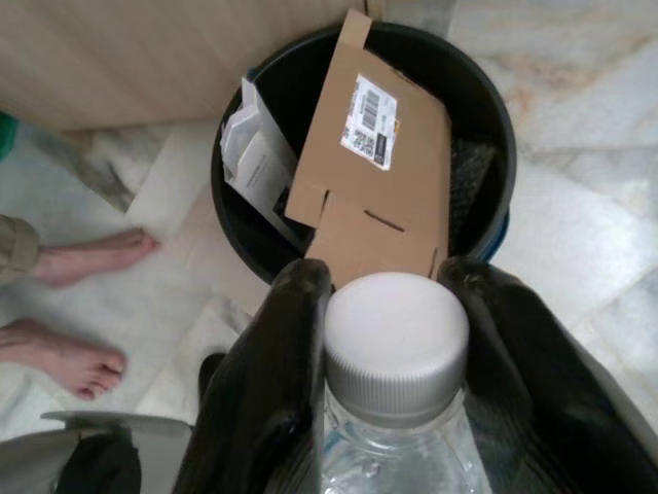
From this vantage point, how far off is the spot at (173, 247)? Report lengths in centimetres. A rough figure will do.

75

Estimate the camera's range to the black rubbish bin at (492, 113). Report lengths in centimetres. A rough figure will do.

43

What is the Euclidean distance between the black rubbish bin at (492, 113) and the spot at (649, 29)? Report lengths in centimetres. A rough figure will do.

48

